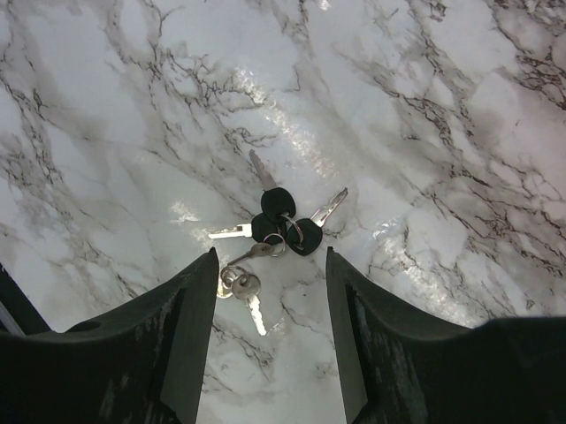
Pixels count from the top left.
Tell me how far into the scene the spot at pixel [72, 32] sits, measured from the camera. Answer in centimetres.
approximately 25cm
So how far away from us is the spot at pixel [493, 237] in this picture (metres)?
approximately 0.23m
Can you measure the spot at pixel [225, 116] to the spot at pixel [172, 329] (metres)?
approximately 0.18m
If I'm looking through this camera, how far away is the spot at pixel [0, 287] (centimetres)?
approximately 26cm
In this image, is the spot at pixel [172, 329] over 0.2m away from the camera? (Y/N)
N
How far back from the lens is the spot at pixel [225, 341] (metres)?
approximately 0.24m
